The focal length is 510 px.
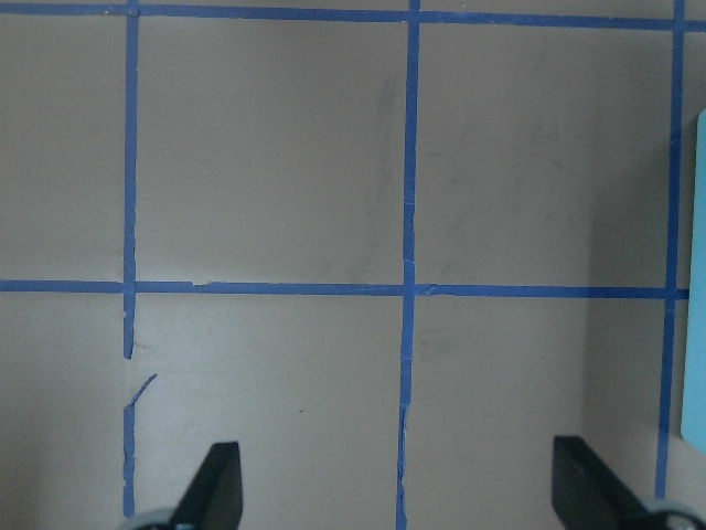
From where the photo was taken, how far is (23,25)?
1.436 ft

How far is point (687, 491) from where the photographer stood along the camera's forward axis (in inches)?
18.56

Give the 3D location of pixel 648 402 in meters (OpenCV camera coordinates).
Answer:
(0.265, 0.130, 0.467)

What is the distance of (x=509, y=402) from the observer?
1.522ft

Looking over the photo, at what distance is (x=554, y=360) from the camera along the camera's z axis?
1.519 ft

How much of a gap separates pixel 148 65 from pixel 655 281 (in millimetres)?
490

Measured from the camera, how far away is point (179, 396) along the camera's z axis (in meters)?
0.456

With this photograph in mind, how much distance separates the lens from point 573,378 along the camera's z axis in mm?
464

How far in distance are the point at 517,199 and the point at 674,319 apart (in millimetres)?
182

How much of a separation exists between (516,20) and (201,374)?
42.1 cm

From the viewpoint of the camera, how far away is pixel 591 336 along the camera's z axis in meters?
0.463

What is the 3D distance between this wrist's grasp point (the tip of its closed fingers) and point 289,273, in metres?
0.307

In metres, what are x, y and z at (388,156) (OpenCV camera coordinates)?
(0.026, -0.093, 0.451)

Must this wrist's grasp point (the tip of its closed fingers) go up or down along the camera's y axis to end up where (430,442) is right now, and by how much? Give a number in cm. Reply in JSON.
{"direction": "down", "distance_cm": 10.4}

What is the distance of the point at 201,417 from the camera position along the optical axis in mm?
458

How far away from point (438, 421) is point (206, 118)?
1.114 ft

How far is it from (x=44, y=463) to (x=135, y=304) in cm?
16.7

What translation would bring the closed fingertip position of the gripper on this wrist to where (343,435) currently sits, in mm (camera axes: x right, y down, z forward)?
(-25, 97, 302)

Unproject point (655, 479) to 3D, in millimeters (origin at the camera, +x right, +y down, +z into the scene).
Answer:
(275, 202, 470)

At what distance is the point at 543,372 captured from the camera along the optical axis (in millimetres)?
463

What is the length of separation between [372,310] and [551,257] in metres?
0.168

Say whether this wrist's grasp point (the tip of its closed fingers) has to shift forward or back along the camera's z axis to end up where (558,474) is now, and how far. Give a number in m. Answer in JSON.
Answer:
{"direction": "back", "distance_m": 0.018}
